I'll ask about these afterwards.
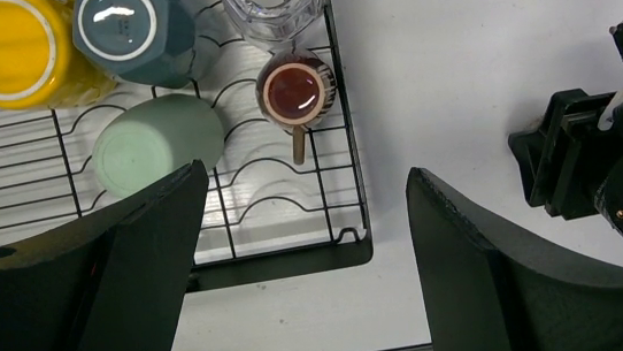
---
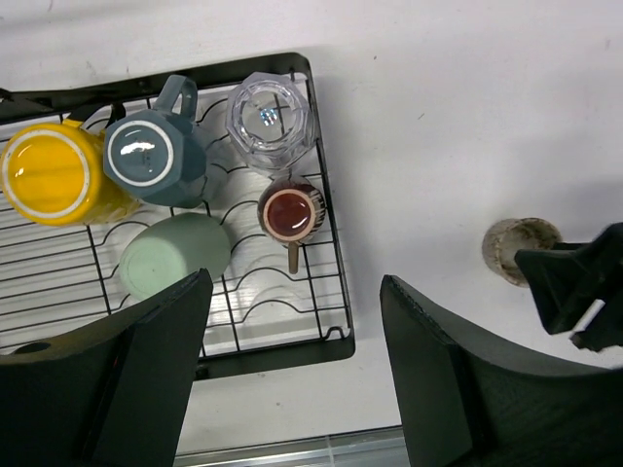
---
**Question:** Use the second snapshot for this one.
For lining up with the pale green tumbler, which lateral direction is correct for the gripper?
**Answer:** Left

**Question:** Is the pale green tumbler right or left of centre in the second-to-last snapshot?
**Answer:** Left

